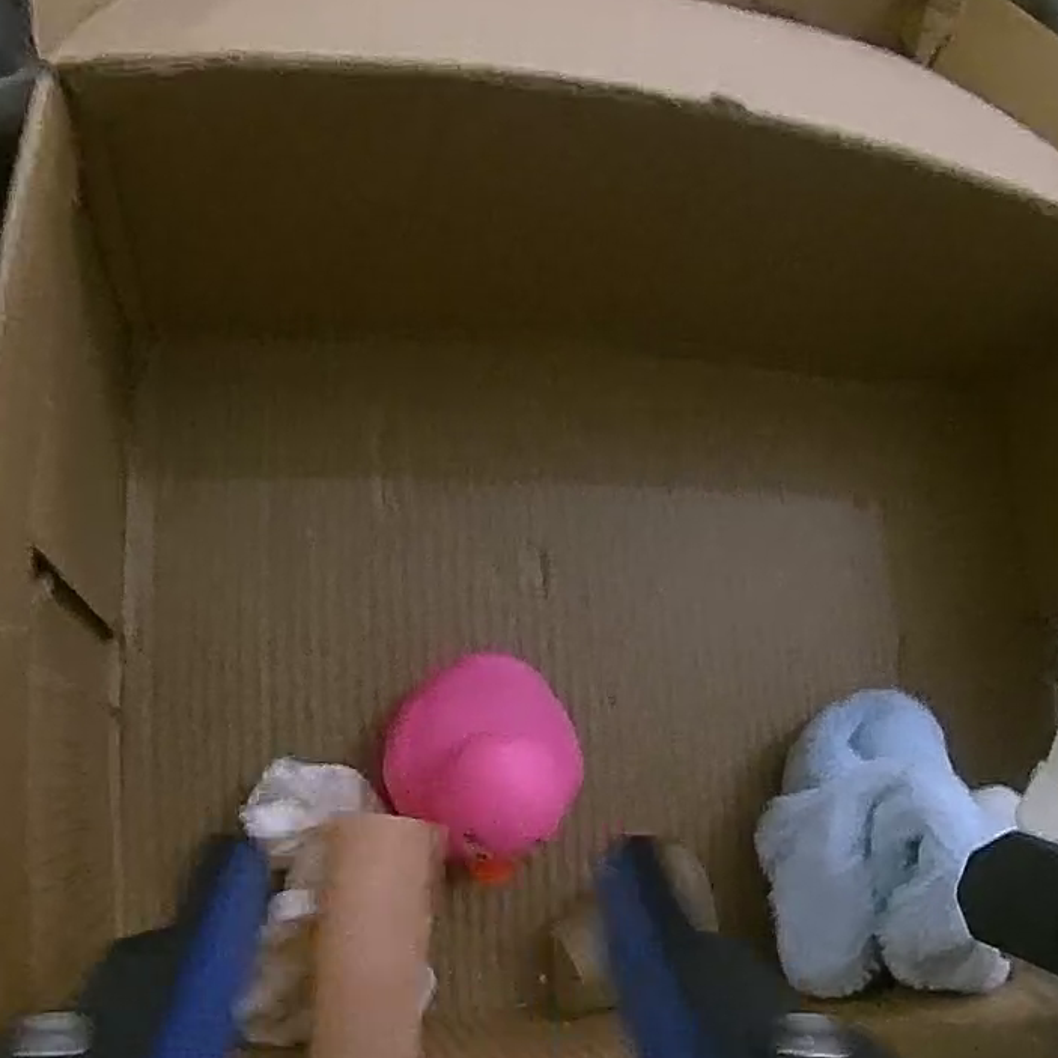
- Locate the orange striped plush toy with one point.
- I can't answer that: there isn't an orange striped plush toy in the photo.
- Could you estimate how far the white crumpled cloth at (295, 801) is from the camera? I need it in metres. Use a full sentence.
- The depth of the white crumpled cloth at (295, 801) is 0.191 m.
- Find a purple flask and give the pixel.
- The camera can't see the purple flask from here.
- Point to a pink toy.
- (482, 754)
